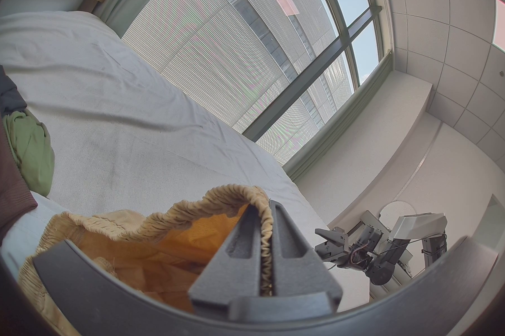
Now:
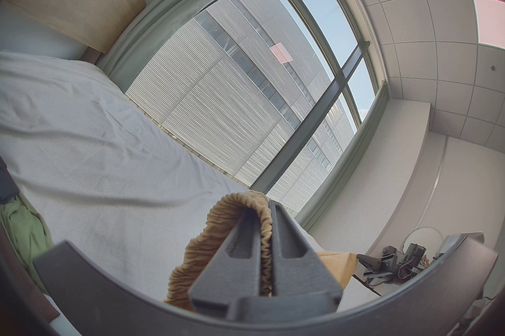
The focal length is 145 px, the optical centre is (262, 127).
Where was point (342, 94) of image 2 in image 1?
[344, 53]
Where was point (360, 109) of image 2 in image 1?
[360, 72]
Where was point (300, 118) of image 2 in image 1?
[298, 71]
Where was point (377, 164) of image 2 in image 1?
[368, 130]
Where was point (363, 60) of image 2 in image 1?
[371, 23]
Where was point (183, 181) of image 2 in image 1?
[176, 114]
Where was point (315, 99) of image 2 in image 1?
[316, 53]
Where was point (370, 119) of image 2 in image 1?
[369, 84]
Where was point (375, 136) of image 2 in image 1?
[371, 103]
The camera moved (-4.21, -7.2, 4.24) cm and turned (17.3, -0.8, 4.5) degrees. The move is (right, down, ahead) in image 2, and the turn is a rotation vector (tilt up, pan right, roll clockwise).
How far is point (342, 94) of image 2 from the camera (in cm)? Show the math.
Same point in image 1: (344, 53)
Lens distortion: too large to triangulate
Depth ≈ 169.8 cm
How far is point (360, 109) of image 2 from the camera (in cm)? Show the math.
Same point in image 1: (360, 72)
Lens distortion: too large to triangulate
Depth ≈ 201.4 cm
